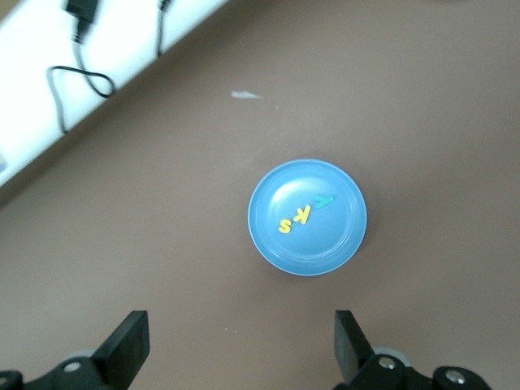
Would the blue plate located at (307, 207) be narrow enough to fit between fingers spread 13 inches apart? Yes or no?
yes
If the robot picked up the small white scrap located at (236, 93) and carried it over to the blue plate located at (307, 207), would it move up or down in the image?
down
